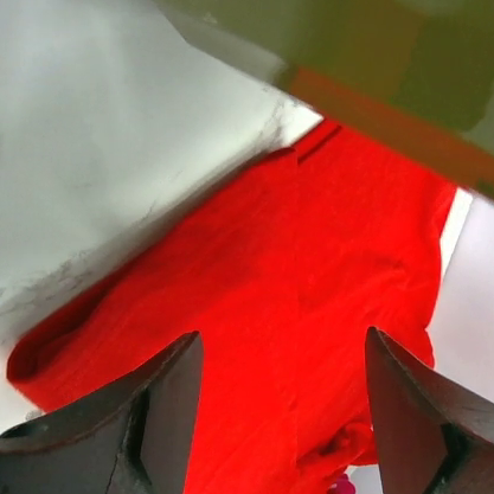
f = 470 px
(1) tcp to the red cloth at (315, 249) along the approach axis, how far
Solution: The red cloth at (315, 249): 0.096m.
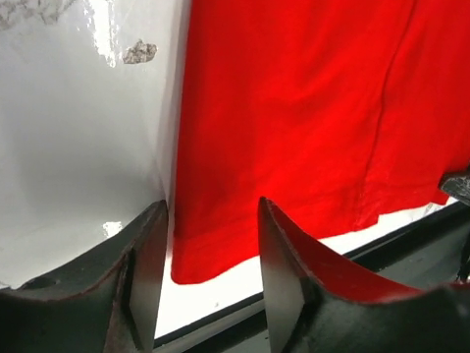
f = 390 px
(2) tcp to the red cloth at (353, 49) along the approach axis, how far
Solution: The red cloth at (353, 49): 0.063m.
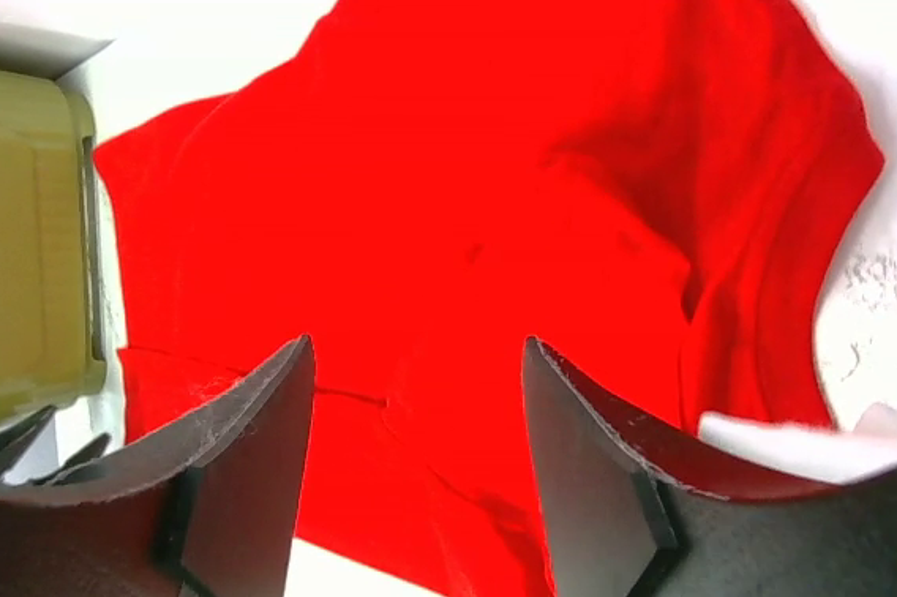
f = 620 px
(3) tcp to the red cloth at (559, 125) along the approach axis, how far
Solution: The red cloth at (559, 125): 0.140m.
